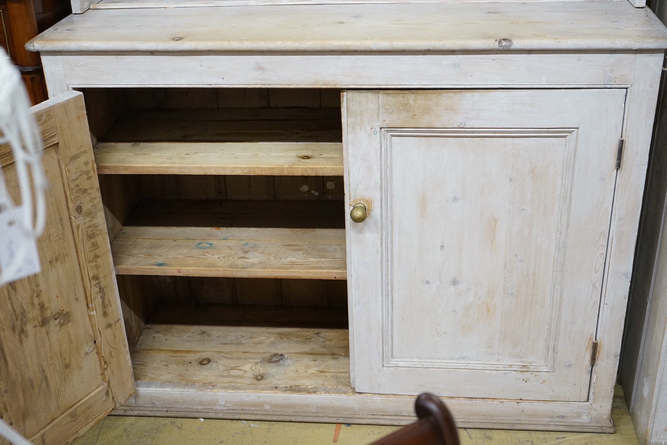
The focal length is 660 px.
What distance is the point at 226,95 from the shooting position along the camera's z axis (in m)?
2.02

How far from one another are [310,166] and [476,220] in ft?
1.37

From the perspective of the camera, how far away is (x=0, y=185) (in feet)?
1.94

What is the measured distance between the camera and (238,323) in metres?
2.20

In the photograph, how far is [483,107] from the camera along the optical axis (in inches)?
56.4

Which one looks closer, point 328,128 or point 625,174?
point 625,174

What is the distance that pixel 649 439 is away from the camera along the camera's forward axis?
1.73 metres

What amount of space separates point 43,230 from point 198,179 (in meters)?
0.79

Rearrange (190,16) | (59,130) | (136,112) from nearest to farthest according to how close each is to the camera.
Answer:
(59,130)
(190,16)
(136,112)

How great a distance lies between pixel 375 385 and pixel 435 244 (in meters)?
0.47

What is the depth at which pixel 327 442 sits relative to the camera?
1.81 metres

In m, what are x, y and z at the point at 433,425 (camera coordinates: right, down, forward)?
(0.12, 0.23, 0.76)

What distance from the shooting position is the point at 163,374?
196 centimetres

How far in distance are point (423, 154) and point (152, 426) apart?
111cm

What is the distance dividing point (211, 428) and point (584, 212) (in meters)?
1.17

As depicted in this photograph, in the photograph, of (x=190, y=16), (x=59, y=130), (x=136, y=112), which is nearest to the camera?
(x=59, y=130)

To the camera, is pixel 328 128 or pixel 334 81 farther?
pixel 328 128

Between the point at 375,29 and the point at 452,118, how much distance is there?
10.4 inches

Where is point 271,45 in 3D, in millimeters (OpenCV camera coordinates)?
(-133, -380, 1407)

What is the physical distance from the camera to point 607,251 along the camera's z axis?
5.12 ft

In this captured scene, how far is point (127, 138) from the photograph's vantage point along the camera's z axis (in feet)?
5.89

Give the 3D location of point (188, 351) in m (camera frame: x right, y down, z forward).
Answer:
(-0.45, 0.41, 2.06)

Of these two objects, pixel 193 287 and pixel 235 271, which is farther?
pixel 193 287
